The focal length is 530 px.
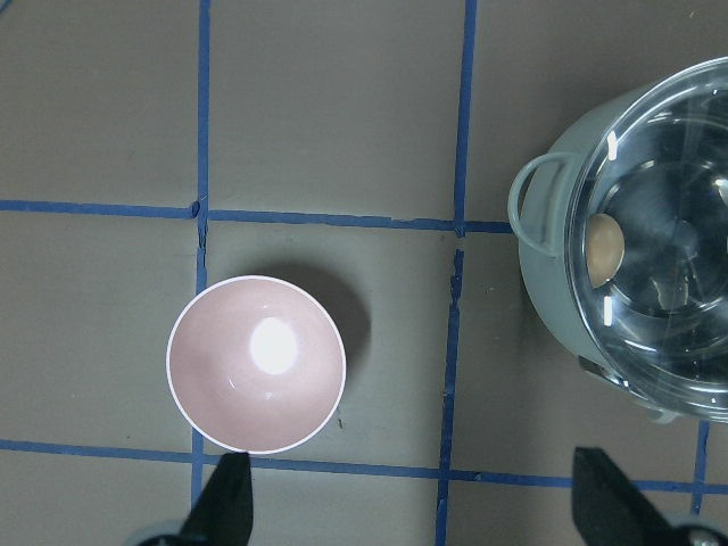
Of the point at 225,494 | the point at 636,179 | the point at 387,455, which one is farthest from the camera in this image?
the point at 387,455

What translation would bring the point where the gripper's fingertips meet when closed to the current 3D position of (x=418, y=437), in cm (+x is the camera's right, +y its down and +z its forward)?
(3.6, 9.8, 34.5)

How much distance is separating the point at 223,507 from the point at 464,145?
1.364 feet

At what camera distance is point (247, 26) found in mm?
477

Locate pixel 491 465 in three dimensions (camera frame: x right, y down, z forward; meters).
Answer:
(0.119, 0.183, 0.505)

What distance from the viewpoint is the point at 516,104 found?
1.554 ft

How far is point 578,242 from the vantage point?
0.355 metres

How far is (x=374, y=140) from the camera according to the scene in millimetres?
482

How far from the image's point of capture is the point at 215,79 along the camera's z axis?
0.483m

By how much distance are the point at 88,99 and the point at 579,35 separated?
0.450 m

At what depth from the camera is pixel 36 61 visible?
0.488m

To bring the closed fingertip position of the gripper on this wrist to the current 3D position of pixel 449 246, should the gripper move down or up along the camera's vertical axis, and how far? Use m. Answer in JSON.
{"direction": "up", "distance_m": 0.084}

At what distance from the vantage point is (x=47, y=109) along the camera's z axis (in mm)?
491

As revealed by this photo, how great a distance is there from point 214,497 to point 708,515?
0.553 m

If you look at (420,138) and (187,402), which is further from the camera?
(420,138)

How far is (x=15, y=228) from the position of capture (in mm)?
503

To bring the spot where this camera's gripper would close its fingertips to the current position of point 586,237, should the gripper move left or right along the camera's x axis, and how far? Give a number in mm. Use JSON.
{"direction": "right", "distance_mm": 137}

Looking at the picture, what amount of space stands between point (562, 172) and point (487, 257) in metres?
0.135

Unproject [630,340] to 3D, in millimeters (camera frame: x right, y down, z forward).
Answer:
(217, 54, 435)

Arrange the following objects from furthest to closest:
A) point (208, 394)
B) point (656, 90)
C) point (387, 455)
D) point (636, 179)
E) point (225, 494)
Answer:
point (387, 455) → point (208, 394) → point (636, 179) → point (656, 90) → point (225, 494)

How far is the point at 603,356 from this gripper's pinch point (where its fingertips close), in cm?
25.5

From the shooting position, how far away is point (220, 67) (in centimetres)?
48.1

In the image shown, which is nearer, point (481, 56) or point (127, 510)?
point (481, 56)

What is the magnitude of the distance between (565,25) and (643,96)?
0.163 metres

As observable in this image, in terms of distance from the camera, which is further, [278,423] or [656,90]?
[278,423]

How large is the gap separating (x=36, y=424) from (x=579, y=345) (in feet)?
1.675

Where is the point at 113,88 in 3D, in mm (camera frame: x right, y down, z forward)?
(-235, -173, 487)
